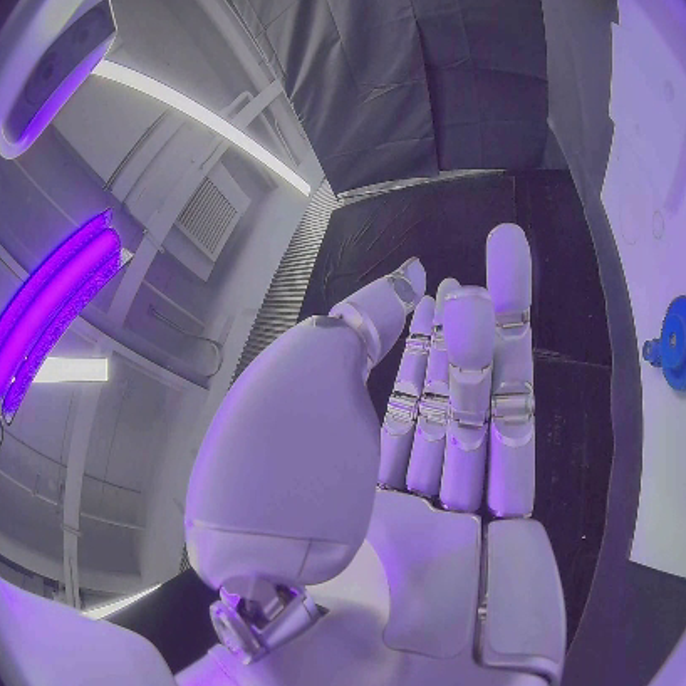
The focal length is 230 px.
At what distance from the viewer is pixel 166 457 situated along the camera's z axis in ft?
3.645

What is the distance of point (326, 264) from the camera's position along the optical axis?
111.9 cm

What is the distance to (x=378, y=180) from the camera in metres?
1.160

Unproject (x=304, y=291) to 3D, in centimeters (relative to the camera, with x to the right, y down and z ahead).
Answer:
(-19.3, -20.8, 112.3)

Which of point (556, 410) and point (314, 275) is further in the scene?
point (314, 275)

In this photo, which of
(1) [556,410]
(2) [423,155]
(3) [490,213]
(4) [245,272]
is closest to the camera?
(1) [556,410]

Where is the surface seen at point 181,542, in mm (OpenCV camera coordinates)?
(-1030, 970, 1006)

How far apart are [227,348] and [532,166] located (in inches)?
75.38

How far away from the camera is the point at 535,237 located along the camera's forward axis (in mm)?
675

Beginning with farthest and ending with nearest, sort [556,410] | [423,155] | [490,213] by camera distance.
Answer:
[423,155] → [490,213] → [556,410]

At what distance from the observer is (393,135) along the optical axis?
3.096 ft

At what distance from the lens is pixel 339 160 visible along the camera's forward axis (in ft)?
3.727

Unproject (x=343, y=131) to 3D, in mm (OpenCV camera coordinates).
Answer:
(-15, -883, 1005)

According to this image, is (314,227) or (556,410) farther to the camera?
(314,227)

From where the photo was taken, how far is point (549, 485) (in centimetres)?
43.2

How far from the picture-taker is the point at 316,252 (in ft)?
3.928

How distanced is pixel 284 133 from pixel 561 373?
8.225ft

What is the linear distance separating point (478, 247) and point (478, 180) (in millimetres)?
378

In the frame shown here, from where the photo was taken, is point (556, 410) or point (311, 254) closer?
point (556, 410)

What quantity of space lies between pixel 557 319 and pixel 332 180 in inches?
49.75

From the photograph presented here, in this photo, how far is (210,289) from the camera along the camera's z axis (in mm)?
1430

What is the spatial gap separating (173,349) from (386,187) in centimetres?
151.5

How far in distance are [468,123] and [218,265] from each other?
1647 mm
